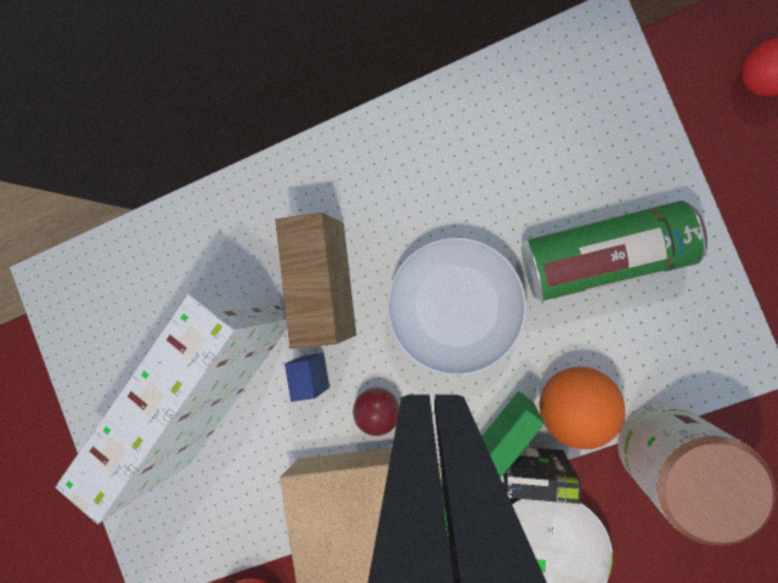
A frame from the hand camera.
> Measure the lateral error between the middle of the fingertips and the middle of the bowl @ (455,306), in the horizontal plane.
About 1 cm
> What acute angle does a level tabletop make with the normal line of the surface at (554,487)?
About 89°
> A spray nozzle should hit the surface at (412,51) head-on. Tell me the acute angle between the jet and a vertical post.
About 90°
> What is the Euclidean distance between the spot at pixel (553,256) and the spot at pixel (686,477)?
About 18 cm
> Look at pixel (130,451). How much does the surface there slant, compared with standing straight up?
About 90°
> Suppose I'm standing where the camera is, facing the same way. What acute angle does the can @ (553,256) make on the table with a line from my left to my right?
About 14°
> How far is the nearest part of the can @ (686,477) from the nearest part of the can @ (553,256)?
About 11 cm
